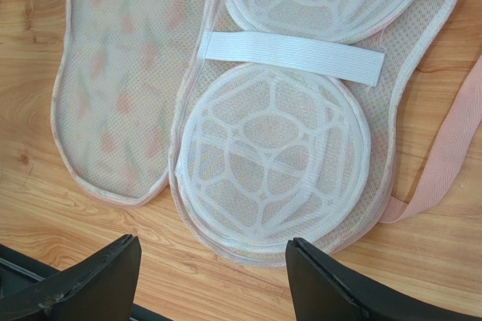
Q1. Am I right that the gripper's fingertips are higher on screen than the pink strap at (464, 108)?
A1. No.

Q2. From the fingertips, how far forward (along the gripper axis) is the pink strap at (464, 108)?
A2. Approx. 4.6in.

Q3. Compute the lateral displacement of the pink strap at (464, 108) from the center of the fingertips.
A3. 6.6in to the right.

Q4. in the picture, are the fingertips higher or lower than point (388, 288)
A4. Higher.

